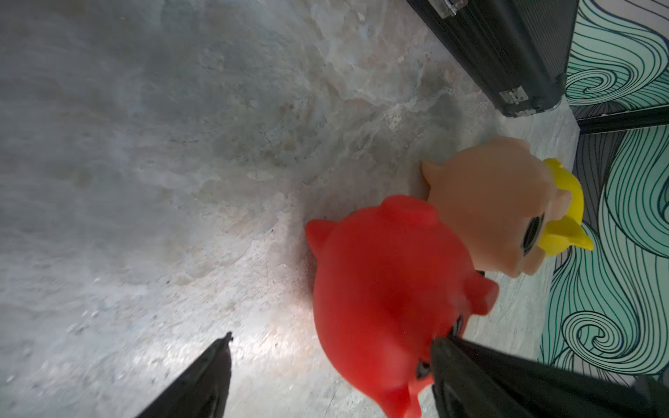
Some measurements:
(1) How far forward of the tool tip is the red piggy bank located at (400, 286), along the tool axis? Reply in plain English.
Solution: Looks like 0.03 metres.
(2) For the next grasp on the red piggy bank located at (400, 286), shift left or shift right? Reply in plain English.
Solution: Right, no doubt.
